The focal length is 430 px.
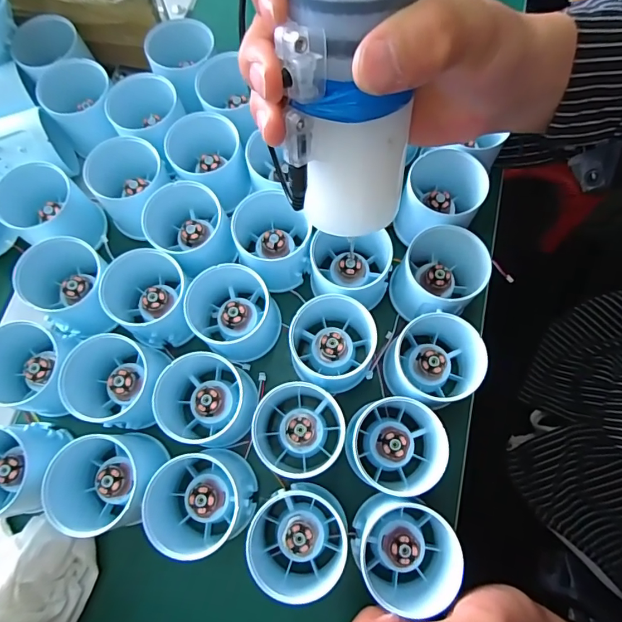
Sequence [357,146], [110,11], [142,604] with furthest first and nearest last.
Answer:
[110,11] > [142,604] > [357,146]

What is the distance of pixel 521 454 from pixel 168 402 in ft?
1.158

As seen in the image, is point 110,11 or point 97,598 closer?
point 97,598

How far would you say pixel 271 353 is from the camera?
30.2 cm

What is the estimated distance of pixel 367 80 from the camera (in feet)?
0.489

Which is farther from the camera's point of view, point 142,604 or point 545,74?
point 142,604

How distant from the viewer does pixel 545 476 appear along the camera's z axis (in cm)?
41.7

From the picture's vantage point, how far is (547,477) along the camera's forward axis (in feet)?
1.368

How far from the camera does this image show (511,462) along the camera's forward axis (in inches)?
17.30

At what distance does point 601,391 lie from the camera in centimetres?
41.8

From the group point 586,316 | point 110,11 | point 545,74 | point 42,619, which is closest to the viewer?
point 545,74

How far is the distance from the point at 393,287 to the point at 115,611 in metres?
0.270

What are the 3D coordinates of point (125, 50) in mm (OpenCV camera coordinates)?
(-153, -215, 358)

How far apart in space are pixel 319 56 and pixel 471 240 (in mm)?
156

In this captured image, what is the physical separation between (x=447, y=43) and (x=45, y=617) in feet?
1.120

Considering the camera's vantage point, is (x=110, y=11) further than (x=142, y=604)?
Yes

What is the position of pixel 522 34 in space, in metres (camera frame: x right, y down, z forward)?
(0.095, -0.125, 0.195)

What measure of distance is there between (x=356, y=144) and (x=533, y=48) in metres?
0.096

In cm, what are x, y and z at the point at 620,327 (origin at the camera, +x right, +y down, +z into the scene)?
(31.1, 1.7, 43.5)

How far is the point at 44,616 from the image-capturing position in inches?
9.59

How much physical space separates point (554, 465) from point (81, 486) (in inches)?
16.03

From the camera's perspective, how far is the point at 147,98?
12.71 inches

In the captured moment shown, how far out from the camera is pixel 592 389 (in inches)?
16.74
